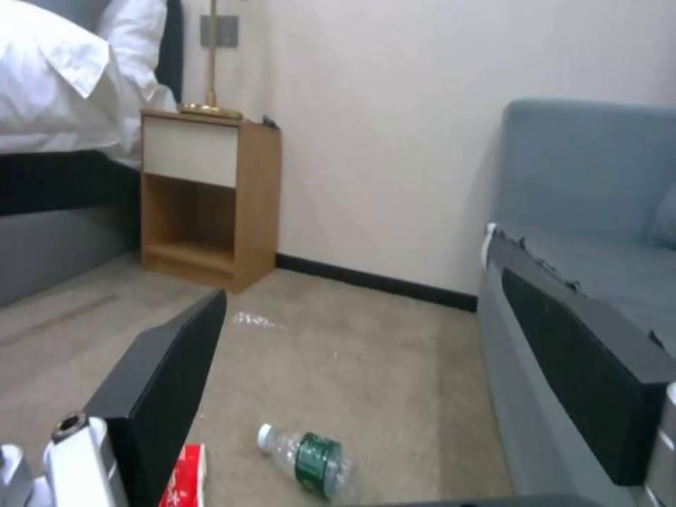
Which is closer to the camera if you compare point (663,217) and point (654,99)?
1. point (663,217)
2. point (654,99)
1. point (663,217)
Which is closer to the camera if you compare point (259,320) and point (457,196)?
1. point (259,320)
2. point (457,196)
1. point (259,320)
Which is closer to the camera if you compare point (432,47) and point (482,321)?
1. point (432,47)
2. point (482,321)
2. point (482,321)
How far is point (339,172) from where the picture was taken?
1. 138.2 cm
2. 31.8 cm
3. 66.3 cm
1. 138.2 cm
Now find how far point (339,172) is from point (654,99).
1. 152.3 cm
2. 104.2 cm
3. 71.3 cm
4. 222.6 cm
2. 104.2 cm
